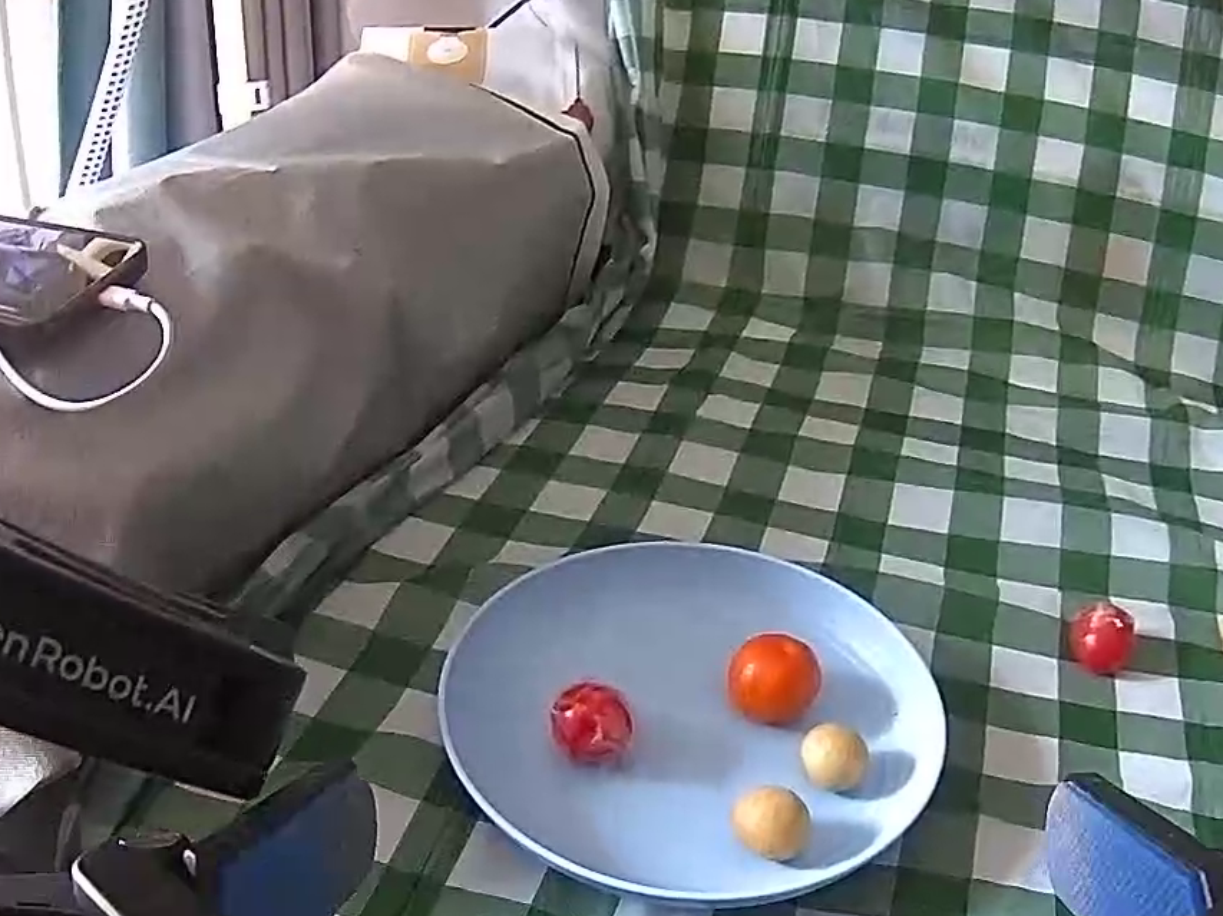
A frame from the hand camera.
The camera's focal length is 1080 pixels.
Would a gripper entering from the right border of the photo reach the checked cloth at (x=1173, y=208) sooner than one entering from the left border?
Yes.
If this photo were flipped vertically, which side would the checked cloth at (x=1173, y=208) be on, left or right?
Right.
